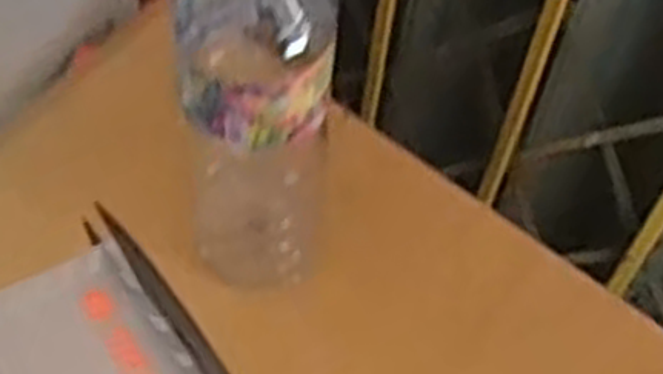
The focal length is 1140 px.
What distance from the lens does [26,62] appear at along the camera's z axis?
1239 mm

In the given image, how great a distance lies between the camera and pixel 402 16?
1160 millimetres

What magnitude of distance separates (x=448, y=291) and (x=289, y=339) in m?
0.106

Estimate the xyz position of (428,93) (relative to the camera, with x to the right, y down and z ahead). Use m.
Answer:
(0.098, -0.096, 1.197)

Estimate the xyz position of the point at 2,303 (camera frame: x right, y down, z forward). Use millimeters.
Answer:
(-102, 36, 343)

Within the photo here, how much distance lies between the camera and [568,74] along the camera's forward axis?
3.503 feet

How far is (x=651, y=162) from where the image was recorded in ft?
3.581

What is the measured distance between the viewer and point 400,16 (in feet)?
3.800

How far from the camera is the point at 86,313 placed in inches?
14.23

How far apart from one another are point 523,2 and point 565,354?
18.64 inches

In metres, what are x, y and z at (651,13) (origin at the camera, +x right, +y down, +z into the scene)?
(0.267, -0.146, 1.010)

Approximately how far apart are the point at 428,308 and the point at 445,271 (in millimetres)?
28

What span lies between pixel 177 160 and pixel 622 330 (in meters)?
0.308

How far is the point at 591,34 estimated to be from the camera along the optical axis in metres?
1.036

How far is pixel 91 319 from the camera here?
0.361 meters

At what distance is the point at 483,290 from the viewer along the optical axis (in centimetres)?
74.5

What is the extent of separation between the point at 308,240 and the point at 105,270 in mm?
382

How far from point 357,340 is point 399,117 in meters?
0.520
